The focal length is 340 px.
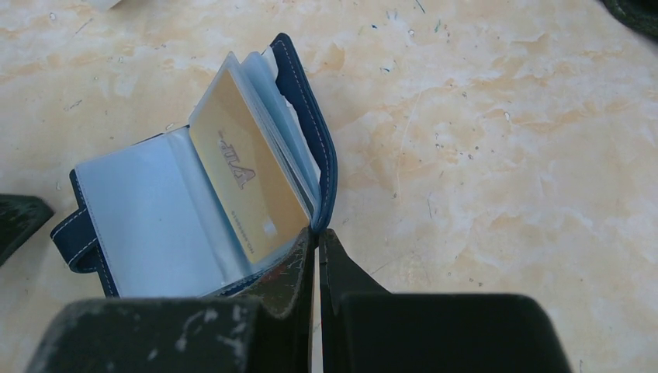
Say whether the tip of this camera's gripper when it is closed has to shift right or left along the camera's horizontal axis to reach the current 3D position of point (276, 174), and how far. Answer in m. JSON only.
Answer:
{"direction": "left", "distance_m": 0.020}

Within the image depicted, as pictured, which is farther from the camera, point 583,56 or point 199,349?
point 583,56

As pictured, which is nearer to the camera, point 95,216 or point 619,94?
point 95,216

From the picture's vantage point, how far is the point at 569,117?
217 millimetres

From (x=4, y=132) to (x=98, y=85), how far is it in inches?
2.34

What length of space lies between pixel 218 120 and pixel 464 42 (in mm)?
172

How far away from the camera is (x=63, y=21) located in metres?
0.22

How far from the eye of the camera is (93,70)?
21.3cm

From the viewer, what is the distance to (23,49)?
0.21 meters

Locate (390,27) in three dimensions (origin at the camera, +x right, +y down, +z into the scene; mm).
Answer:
(42, -110, 229)

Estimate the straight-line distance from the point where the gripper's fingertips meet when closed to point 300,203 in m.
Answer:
0.02

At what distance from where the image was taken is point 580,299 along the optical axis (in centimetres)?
18.8

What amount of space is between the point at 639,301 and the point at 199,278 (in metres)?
0.25

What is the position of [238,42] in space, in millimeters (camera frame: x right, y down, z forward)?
(-60, -97, 222)

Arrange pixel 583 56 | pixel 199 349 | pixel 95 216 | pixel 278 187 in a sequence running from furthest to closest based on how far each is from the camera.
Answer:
pixel 583 56 → pixel 95 216 → pixel 278 187 → pixel 199 349

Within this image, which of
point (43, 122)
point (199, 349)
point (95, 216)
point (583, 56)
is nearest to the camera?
point (199, 349)

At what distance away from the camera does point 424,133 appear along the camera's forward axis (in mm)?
210

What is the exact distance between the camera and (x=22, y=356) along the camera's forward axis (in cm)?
17.1

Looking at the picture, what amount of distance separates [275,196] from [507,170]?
0.14m

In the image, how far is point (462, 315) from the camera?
0.108 feet

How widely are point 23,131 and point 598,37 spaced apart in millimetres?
383

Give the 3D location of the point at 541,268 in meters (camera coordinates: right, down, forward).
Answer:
(0.122, 0.046, 0.192)

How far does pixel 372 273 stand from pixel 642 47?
9.77 inches

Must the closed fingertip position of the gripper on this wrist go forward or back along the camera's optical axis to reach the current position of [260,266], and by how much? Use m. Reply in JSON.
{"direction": "forward", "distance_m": 0.029}

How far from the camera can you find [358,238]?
0.19m

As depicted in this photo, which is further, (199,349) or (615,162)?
(615,162)

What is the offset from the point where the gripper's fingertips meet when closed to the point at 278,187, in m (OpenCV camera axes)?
(-0.019, -0.021, 0.007)
